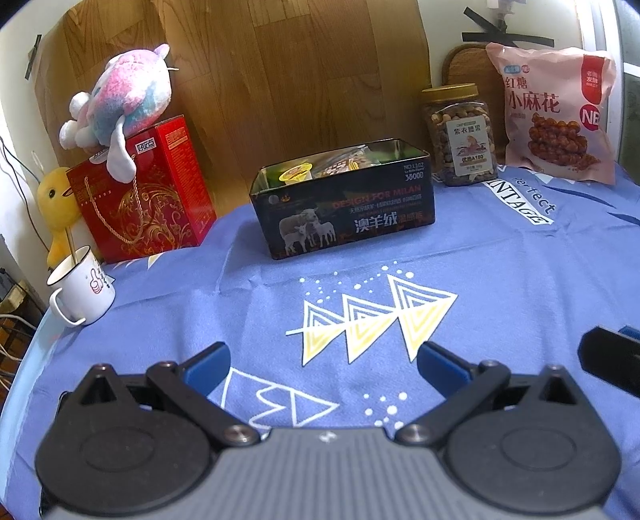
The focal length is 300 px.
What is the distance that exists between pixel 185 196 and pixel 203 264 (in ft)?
0.367

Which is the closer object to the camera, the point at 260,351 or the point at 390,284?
the point at 260,351

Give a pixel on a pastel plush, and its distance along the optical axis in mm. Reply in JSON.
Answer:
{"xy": [120, 100], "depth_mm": 261}

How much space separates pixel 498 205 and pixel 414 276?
18.1 centimetres

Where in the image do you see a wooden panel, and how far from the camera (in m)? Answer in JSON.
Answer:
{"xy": [304, 72], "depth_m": 0.383}

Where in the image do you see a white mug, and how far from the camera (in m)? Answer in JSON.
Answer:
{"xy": [80, 284], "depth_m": 0.291}

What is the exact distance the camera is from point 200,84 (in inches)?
14.82

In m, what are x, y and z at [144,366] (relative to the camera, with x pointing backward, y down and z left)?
(-0.244, 0.091, 0.181)

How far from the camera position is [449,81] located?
15.37 inches

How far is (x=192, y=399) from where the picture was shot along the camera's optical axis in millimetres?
70

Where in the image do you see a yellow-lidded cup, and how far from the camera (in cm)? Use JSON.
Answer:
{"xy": [295, 173], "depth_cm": 37.8}

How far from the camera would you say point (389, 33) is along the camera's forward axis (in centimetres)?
34.1

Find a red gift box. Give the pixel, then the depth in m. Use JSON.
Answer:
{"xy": [140, 196], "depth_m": 0.363}

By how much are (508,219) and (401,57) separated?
303 mm

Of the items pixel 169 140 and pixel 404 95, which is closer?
pixel 169 140

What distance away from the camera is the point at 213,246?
0.392 m

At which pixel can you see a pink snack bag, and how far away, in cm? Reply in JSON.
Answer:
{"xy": [556, 116], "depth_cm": 30.6}

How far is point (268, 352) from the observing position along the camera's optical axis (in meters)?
0.235

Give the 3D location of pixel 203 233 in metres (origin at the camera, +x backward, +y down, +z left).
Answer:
(-0.440, -0.064, 0.197)

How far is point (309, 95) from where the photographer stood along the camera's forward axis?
0.409 metres

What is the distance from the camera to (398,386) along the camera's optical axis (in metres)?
0.190

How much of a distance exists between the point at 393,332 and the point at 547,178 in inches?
14.38

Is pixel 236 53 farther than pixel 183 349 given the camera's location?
Yes
